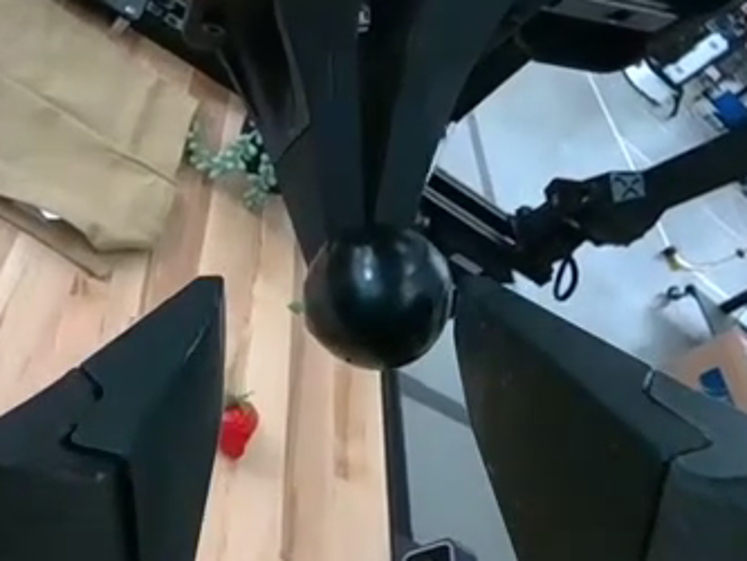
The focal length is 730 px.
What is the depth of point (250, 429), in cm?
47.2
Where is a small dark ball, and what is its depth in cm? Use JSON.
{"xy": [380, 279], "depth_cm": 12.1}
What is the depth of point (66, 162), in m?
0.536
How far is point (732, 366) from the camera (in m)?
3.300
